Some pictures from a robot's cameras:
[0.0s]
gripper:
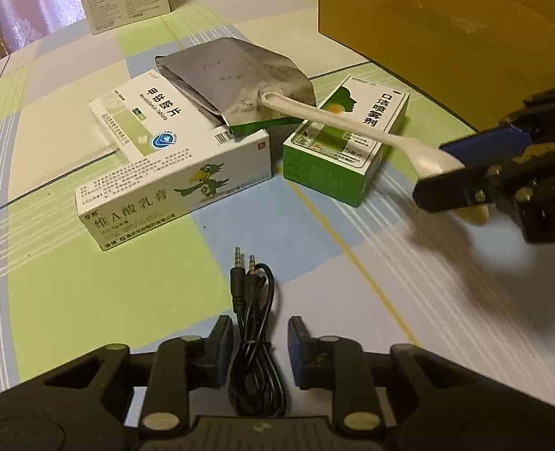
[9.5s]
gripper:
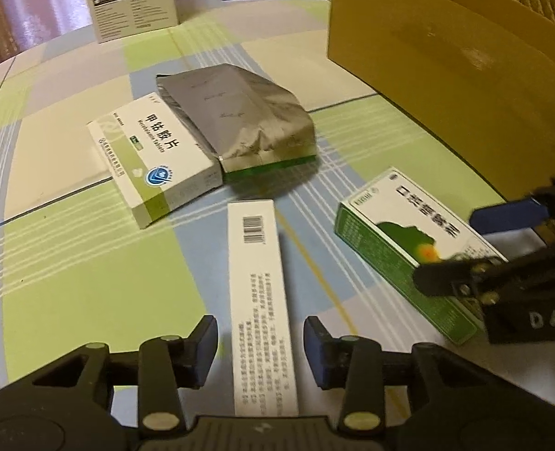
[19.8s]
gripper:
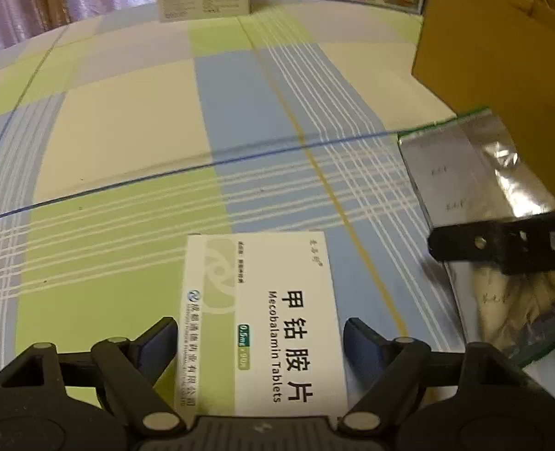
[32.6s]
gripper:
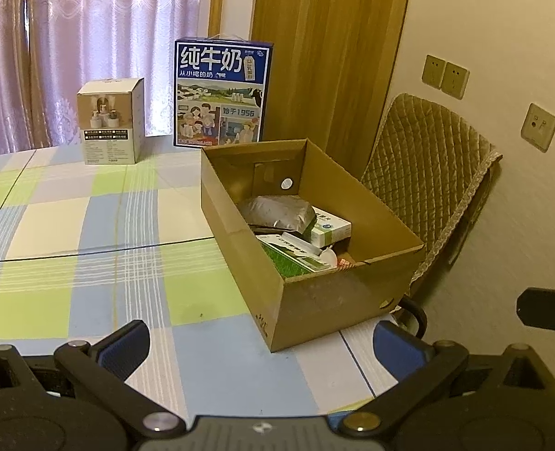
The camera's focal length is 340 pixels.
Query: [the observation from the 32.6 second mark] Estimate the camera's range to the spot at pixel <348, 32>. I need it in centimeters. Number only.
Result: 89.0
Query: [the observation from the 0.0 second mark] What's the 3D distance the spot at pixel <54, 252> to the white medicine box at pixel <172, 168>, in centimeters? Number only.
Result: 10.9
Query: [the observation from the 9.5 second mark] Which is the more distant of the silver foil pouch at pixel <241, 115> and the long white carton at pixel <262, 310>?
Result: silver foil pouch
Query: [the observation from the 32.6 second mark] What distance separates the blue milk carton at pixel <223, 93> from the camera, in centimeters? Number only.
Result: 76.3
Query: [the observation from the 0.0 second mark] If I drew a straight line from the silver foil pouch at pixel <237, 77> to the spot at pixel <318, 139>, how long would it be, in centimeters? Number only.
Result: 7.1
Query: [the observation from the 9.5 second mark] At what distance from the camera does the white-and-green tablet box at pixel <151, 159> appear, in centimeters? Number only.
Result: 23.7
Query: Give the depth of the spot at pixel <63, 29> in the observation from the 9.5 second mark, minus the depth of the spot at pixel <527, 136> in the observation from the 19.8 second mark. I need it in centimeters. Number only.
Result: 80.0
